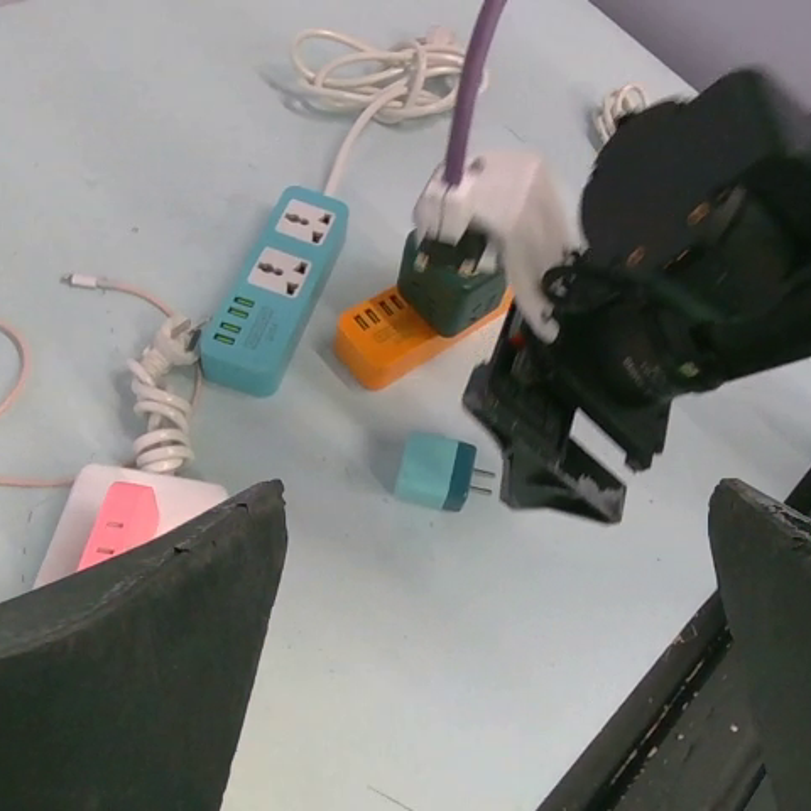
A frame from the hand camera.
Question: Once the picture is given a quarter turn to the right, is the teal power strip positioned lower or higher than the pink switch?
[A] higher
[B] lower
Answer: [B]

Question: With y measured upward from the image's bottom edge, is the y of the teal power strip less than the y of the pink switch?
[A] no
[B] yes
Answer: [A]

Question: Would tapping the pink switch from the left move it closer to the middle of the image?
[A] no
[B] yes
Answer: [B]

